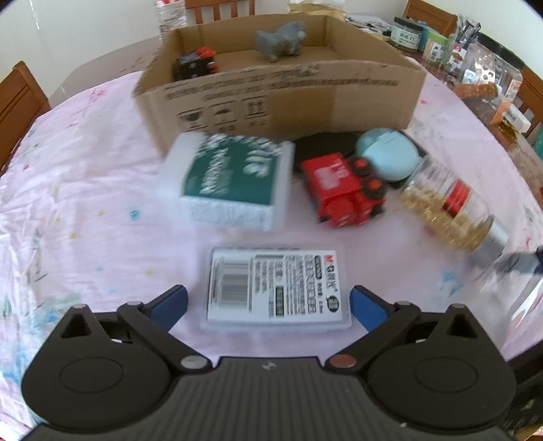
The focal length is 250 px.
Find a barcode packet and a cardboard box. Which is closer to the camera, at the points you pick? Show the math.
Barcode packet: at (255, 287), depth ≈ 14.7 cm
Cardboard box: at (348, 81), depth ≈ 16.9 cm
Compare the depths: 14.7 < 16.9
Answer: barcode packet
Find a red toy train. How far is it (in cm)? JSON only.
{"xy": [345, 192], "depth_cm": 15.7}
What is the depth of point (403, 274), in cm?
15.5
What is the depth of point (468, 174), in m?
0.205
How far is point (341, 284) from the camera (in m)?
0.148
